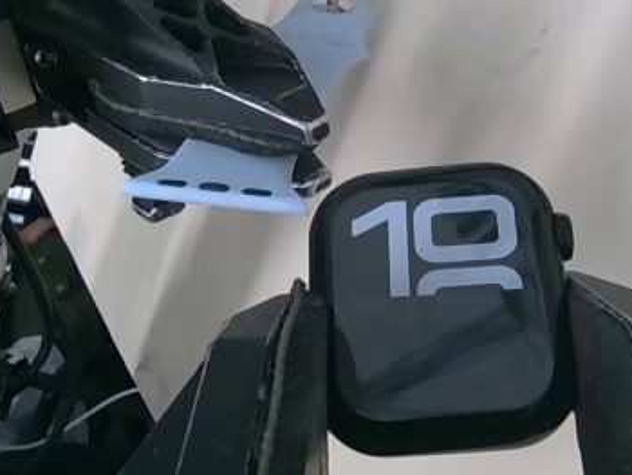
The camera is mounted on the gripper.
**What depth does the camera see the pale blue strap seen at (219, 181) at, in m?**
The depth is 0.120 m.

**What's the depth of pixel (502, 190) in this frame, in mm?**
102 mm.

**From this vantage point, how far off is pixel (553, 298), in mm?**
The depth is 92 mm.

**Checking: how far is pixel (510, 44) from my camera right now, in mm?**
202 mm from the camera.

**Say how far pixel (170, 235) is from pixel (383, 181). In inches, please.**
Somewhere around 10.6 in.

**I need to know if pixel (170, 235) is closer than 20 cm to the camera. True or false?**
false

